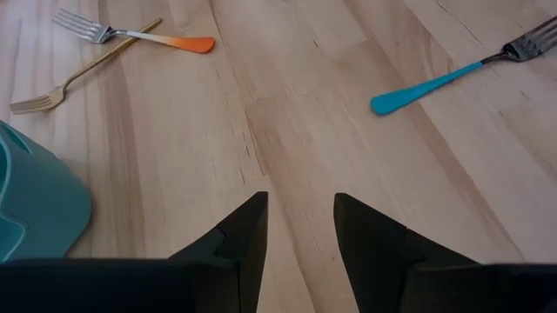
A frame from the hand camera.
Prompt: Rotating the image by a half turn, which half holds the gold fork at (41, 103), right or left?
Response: right

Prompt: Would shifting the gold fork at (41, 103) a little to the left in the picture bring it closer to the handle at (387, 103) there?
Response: no

